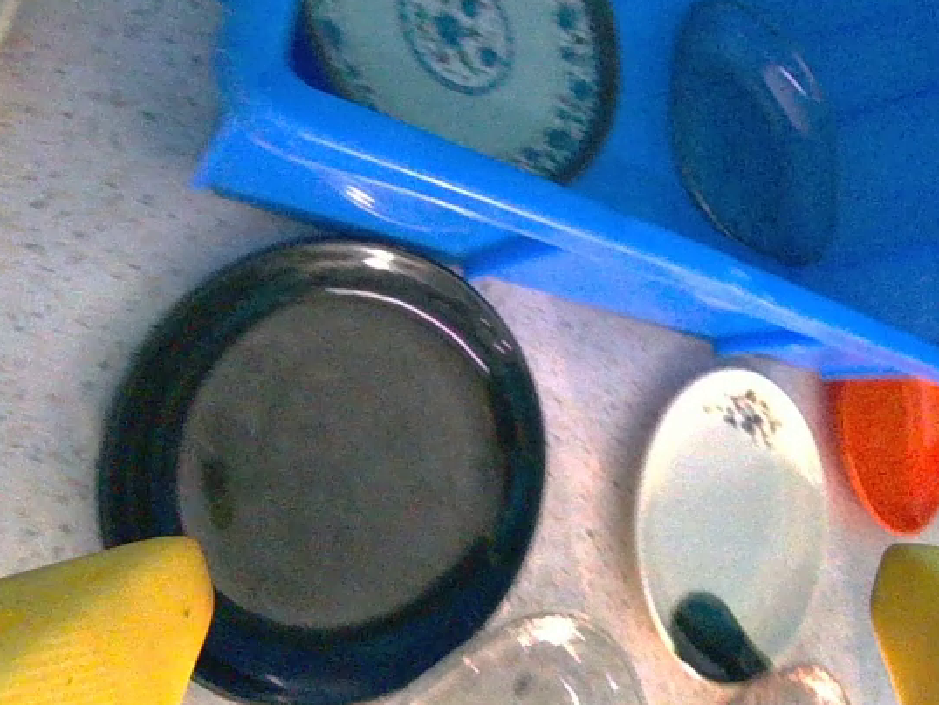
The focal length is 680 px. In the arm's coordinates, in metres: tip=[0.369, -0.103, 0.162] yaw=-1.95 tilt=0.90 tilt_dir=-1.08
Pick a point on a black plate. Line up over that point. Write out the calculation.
Black plate: pixel (325, 417)
Going straight down, the gripper lands at: (237, 503)
Error right in the image ≈ 0.026 m
Error up in the image ≈ 0.027 m
Image right, in the arm's axes = (cos(yaw), sin(yaw)) = (cos(-1.95), sin(-1.95)) = (-0.370, -0.929)
Image up, in the arm's axes = (-sin(yaw), cos(yaw)) = (0.929, -0.370)
Move = error right · image right + error up · image up = 0.026 · (-0.370, -0.929) + 0.027 · (0.929, -0.370) = (0.015, -0.034) m
Target = tip + move = (0.369, -0.103) + (0.015, -0.034) = (0.384, -0.137) m
Length of the move = √(0.015² + (-0.034)²) = 0.037 m
Lined up before moving (within 0.02 m)? 0.037 ≥ 0.02, so no
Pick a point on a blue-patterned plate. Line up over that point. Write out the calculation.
Blue-patterned plate: pixel (461, 23)
Going straight down, the gripper lands at: (237, 503)
Error right in the image ≈ 0.068 m
Error up in the image ≈ 0.184 m
Image right, in the arm's axes = (cos(yaw), sin(yaw)) = (cos(-1.95), sin(-1.95)) = (-0.370, -0.929)
Image up, in the arm's axes = (-sin(yaw), cos(yaw)) = (0.929, -0.370)
Move = error right · image right + error up · image up = 0.068 · (-0.370, -0.929) + 0.184 · (0.929, -0.370) = (0.146, -0.131) m
Target = tip + move = (0.369, -0.103) + (0.146, -0.131) = (0.515, -0.234) m
Length of the move = √(0.146² + (-0.131)²) = 0.196 m
Lined up before moving (within 0.02 m)? 0.196 ≥ 0.02, so no
